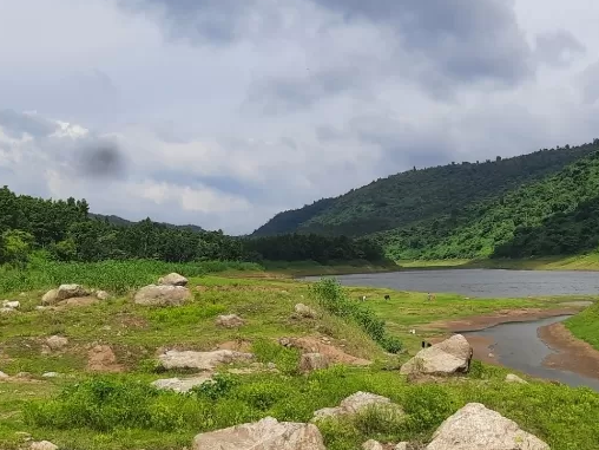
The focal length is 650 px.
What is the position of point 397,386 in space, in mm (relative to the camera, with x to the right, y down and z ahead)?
(2938, 4701, 19073)

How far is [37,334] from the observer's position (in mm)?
33962

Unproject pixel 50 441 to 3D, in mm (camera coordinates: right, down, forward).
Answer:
(-5562, 4899, 16293)

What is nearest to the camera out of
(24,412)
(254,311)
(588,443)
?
(588,443)

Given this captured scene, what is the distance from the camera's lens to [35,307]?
1698 inches

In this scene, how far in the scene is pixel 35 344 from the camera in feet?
107

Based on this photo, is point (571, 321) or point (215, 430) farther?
point (571, 321)

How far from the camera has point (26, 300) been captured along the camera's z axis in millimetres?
46270

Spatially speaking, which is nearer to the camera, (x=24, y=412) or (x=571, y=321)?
(x=24, y=412)

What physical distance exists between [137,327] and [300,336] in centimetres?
871

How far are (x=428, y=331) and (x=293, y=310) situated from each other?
25025 mm

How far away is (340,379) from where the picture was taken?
19.9m

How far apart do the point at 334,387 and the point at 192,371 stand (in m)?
9.21

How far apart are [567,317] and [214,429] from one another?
61648 millimetres

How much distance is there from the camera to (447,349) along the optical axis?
79.3 ft

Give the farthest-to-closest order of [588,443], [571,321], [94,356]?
[571,321]
[94,356]
[588,443]

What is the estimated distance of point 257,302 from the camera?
3980 cm

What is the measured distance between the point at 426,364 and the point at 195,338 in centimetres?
1386

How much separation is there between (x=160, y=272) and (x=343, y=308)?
127ft

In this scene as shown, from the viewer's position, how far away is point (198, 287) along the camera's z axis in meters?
47.8

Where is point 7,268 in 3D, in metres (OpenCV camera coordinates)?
(-33.47, 4.90, 82.65)

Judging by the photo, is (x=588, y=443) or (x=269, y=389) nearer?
(x=588, y=443)

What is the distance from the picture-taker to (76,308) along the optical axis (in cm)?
4096
